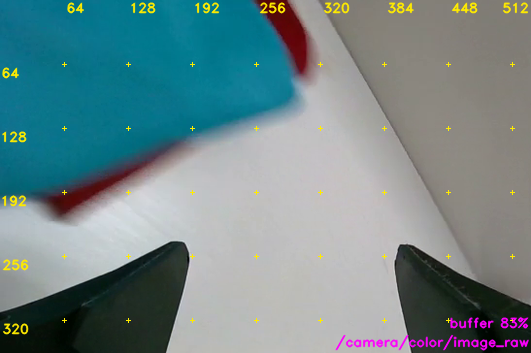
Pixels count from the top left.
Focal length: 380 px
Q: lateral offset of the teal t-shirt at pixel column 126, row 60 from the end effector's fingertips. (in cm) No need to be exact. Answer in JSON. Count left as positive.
{"left_cm": 11}
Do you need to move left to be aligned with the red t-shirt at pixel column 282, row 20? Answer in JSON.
{"value": true}
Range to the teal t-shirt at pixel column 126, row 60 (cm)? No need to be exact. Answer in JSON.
{"value_cm": 25}
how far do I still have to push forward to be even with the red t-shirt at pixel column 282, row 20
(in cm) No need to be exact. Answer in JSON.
{"value_cm": 28}
